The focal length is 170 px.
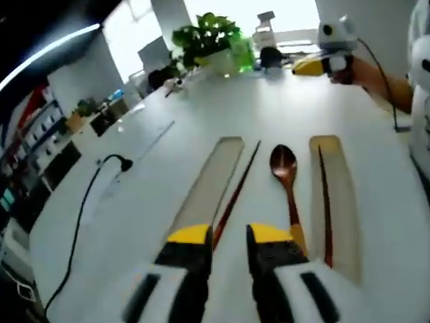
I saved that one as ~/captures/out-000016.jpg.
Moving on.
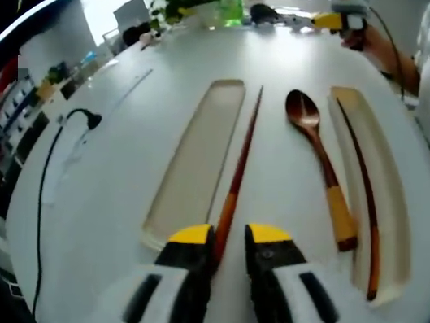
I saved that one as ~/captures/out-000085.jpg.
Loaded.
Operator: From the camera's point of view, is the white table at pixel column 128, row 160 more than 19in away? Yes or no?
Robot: no
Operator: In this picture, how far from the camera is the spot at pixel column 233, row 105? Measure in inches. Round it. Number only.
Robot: 8
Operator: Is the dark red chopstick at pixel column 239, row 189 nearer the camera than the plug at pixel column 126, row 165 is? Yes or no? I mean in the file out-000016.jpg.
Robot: yes
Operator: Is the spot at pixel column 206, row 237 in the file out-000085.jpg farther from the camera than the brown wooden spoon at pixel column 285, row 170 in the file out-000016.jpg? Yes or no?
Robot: no
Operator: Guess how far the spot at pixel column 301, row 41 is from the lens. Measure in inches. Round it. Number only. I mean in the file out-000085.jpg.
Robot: 13
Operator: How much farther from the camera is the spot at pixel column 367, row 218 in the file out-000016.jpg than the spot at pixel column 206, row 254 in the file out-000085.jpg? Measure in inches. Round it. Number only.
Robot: 2
